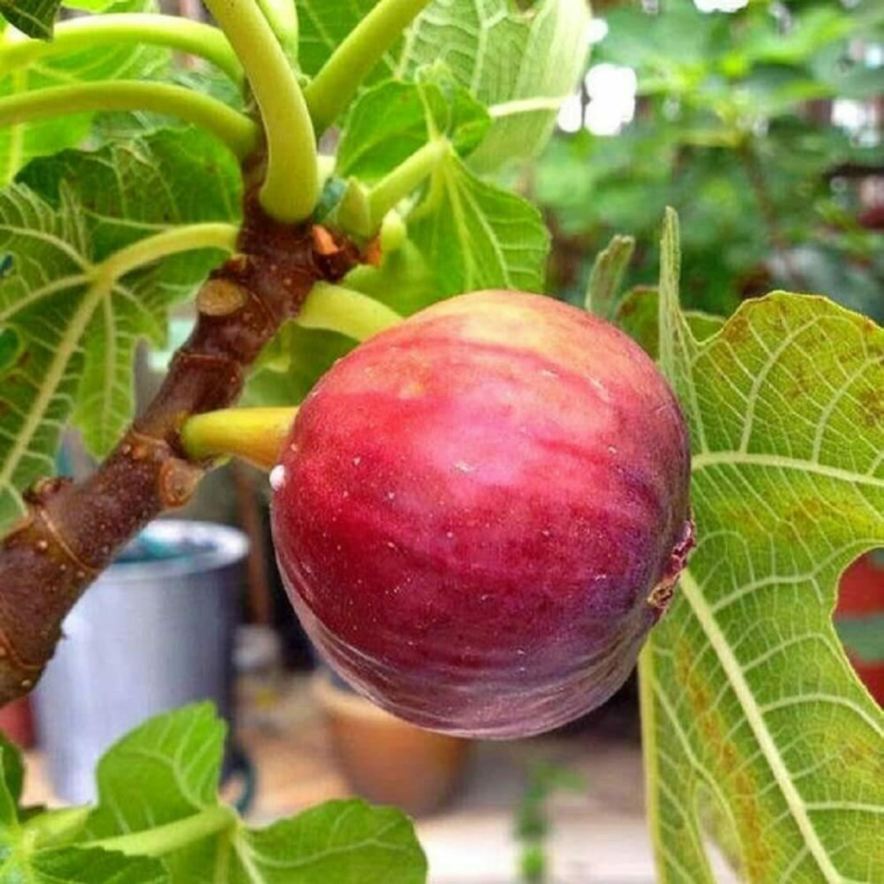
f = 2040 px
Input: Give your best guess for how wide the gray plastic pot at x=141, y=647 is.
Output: 0.24 m
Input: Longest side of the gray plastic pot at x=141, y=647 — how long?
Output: 0.39 m
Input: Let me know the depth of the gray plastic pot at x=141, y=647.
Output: 2.61 m
